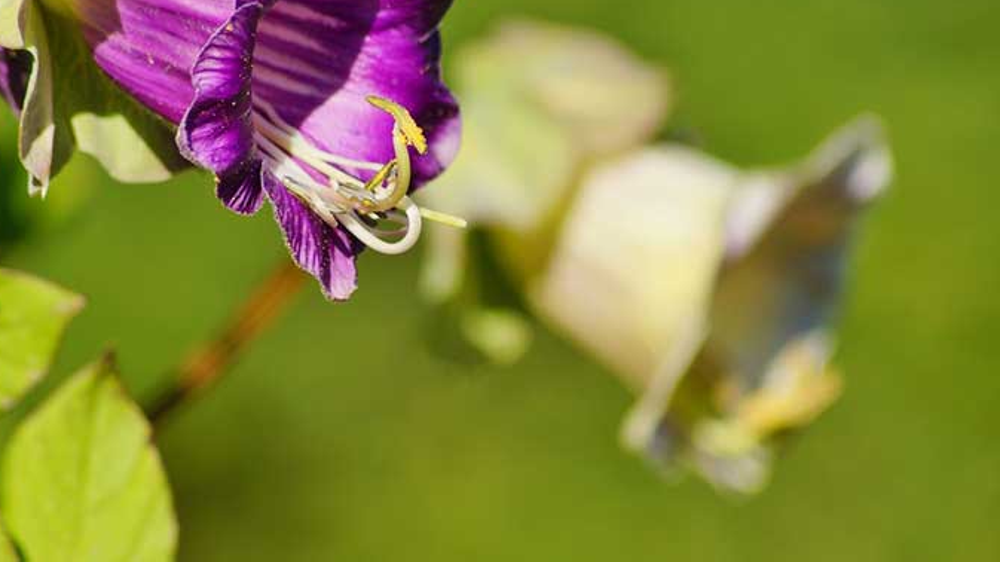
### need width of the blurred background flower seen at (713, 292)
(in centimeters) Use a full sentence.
A grasp on the blurred background flower seen at (713, 292) requires a jaw opening of about 4.5 cm.

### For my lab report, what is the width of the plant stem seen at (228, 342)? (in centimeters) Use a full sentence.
The width of the plant stem seen at (228, 342) is 0.3 cm.

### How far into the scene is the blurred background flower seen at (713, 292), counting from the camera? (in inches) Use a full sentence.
The z-distance from the camera to the blurred background flower seen at (713, 292) is 15.0 in.

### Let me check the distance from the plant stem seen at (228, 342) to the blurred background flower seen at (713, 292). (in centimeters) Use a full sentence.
The Euclidean distance from the plant stem seen at (228, 342) to the blurred background flower seen at (713, 292) measures 9.8 cm.

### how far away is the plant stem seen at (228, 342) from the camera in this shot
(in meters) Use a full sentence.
The z-distance from the camera to the plant stem seen at (228, 342) is 0.309 m.

